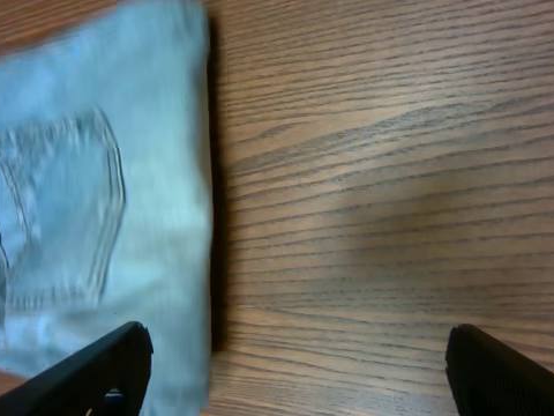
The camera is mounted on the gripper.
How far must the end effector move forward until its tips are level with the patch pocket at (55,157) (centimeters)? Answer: 18.7
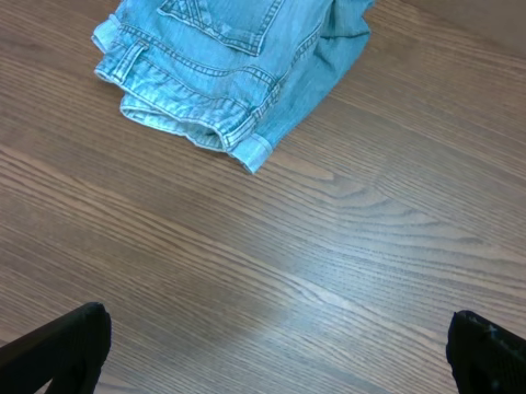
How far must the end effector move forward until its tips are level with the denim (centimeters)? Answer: 33.3
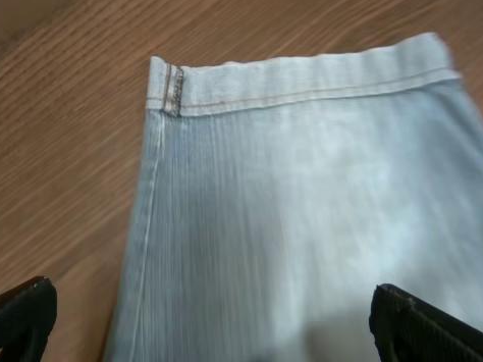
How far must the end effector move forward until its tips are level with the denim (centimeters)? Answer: 10.5
